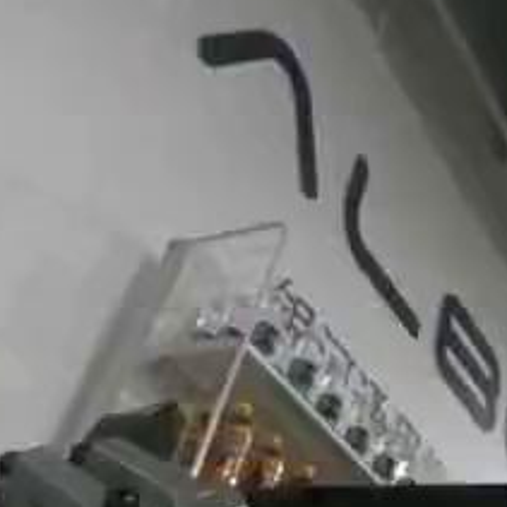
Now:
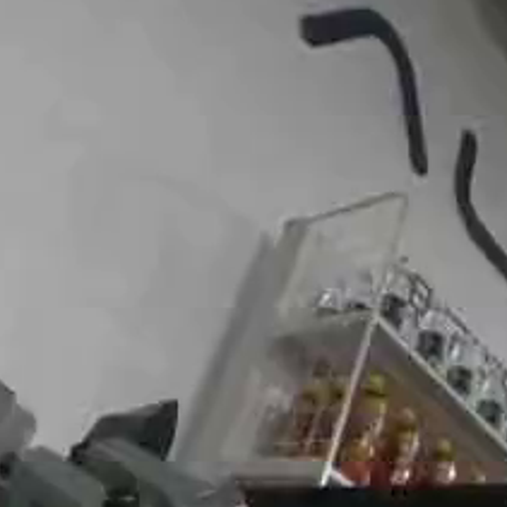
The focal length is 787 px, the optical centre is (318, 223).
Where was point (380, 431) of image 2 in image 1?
[245, 458]
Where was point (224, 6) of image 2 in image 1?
[119, 22]
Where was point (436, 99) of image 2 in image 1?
[330, 125]
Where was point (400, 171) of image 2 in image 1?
[289, 194]
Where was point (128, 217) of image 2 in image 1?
[0, 234]
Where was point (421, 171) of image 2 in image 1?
[311, 195]
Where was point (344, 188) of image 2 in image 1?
[230, 211]
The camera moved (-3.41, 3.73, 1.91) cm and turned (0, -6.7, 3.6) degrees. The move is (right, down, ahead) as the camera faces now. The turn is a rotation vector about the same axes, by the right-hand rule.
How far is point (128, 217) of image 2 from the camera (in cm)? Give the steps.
Match in image 1: (0, 234)
Lens distortion: small
Corrected for the turn = (0, 234) rotated by (0, 6.7, -3.6) degrees = (104, 250)
Disparity in y = 250 - 217 = 33 px
Pixels from centre = 250 - 223 = 27 px
Depth = (focal length * move down - pixels from centre * move ahead) / disparity = (787 * 3.73 - 27 * 1.91) / 33 = (2935.51 - 51.57) / 33 = 2883.94 / 33 = 87.4 cm
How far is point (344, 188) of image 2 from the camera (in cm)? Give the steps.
Match in image 1: (230, 211)
Lens distortion: small
Corrected for the turn = (230, 211) rotated by (0, 6.7, -3.6) degrees = (322, 214)
Disparity in y = 214 - 188 = 26 px
Pixels from centre = 214 - 223 = -9 px
Depth = (focal length * move down - pixels from centre * move ahead) / disparity = (787 * 3.73 - (-9) * 1.91) / 26 = (2935.51 - (-17.19)) / 26 = 2952.7 / 26 = 113.6 cm
